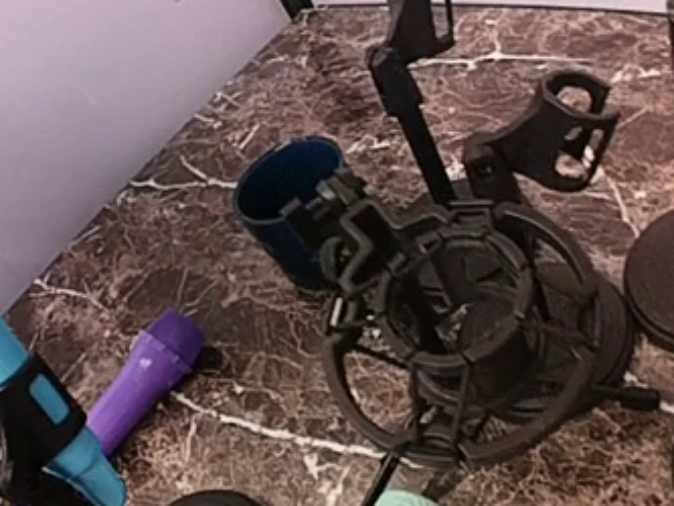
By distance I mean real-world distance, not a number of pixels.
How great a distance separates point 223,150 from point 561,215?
396mm

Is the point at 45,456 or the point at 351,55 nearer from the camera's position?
the point at 45,456

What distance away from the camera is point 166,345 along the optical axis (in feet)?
1.64

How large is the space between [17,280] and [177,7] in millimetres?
403

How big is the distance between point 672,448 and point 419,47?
0.870 feet

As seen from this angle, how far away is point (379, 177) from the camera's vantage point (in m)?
0.60

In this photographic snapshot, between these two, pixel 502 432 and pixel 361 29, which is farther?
pixel 361 29

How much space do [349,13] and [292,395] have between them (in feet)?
1.79

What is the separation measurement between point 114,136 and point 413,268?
67.7 centimetres

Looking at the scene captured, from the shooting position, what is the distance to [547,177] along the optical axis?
0.999 feet

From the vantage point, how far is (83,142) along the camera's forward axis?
2.601ft

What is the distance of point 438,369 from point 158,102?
0.73 metres

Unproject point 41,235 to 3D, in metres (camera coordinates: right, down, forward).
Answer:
(-0.352, -0.021, 0.777)

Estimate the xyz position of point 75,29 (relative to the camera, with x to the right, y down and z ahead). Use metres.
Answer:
(-0.303, -0.267, 0.749)

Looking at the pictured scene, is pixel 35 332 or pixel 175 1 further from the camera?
pixel 175 1

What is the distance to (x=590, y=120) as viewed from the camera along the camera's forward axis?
0.28 metres

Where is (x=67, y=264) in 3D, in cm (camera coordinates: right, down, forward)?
(-29.6, 1.3, 72.6)

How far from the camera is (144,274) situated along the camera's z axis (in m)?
0.65

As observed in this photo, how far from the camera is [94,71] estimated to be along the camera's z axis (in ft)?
2.56

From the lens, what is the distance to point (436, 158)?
0.45 m

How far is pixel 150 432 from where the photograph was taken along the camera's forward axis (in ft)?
1.65

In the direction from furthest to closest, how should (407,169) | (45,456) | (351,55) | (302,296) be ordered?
(351,55) > (407,169) > (302,296) > (45,456)

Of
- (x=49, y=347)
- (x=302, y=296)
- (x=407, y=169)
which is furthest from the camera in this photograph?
(x=49, y=347)
